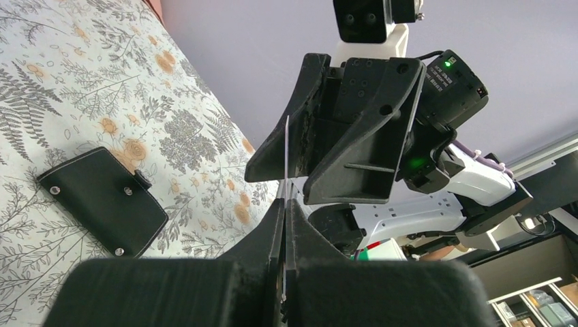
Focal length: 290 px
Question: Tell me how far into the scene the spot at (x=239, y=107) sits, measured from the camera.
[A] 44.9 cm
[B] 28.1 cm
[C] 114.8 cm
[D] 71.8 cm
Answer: [D]

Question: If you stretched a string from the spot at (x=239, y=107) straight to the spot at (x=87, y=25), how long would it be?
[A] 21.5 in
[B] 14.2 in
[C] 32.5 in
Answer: [B]

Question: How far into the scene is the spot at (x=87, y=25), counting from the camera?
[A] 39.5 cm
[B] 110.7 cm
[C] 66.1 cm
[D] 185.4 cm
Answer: [A]

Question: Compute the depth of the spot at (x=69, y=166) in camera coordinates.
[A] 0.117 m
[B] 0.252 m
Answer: [B]

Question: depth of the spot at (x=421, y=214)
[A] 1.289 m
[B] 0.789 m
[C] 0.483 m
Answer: [C]

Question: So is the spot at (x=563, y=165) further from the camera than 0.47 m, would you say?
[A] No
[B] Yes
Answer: [B]

